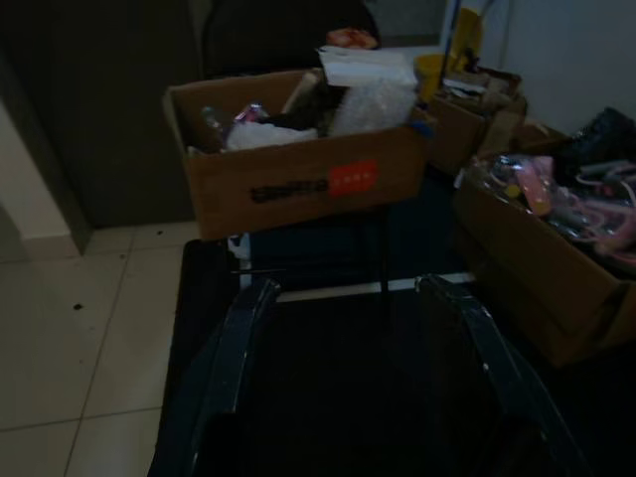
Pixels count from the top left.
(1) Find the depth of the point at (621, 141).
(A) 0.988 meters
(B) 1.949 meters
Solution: (A) 0.988 meters
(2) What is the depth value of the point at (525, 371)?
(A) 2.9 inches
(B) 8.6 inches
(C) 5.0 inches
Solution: (A) 2.9 inches
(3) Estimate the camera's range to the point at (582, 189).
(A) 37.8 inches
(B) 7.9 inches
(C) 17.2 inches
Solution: (A) 37.8 inches
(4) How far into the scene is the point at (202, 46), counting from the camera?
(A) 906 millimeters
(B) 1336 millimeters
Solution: (A) 906 millimeters
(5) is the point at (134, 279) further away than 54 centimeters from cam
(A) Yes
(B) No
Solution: (A) Yes
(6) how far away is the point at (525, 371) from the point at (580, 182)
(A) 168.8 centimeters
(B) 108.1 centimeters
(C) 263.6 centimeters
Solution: (B) 108.1 centimeters
